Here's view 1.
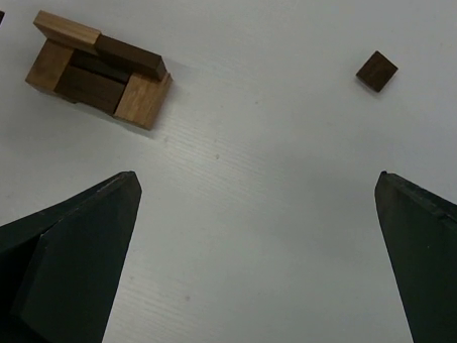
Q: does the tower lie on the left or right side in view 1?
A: Left.
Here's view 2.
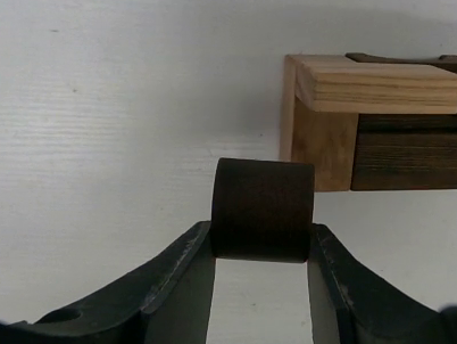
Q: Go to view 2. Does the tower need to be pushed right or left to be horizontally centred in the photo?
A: Left.
